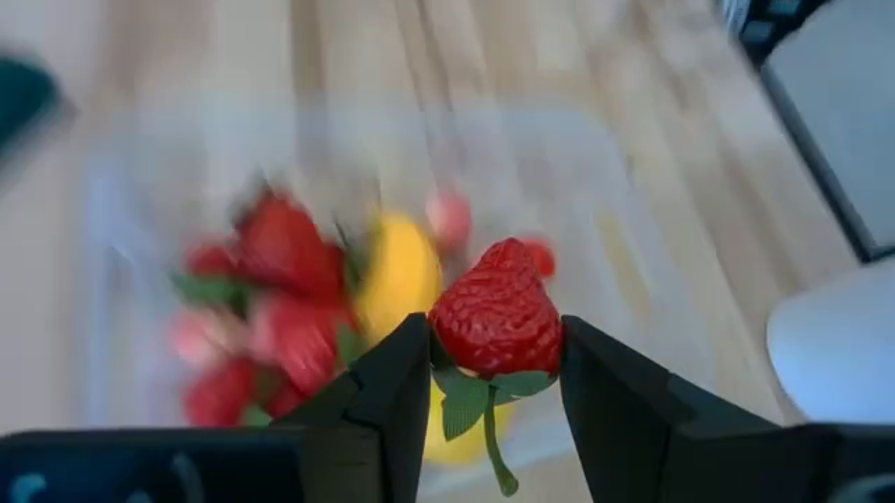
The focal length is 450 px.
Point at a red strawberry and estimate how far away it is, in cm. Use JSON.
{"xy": [492, 315], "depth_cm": 10.1}
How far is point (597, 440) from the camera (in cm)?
8.0
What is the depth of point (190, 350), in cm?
17.7
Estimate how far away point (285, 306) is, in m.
0.176
